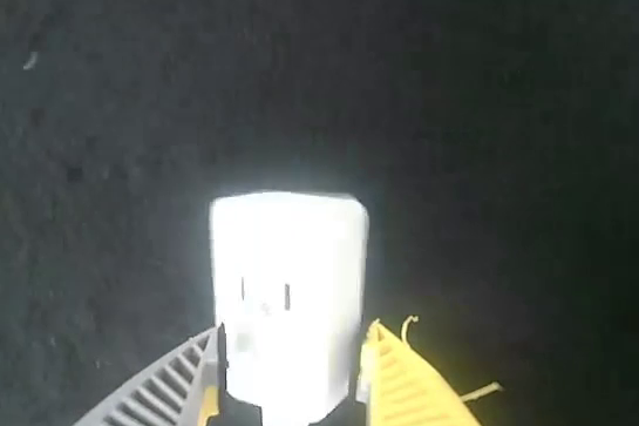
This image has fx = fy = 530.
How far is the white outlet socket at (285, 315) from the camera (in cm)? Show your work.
Real span: about 3.5 cm
Edge pixels: (215, 315), (360, 315)
Span in the image = 360 - 215 = 145 px
Distance = focal length * real span / span in the image = 530 * 3.5 / 145 = 12.8 cm
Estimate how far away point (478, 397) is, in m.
0.15
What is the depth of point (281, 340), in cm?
12.3
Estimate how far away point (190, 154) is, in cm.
13.4
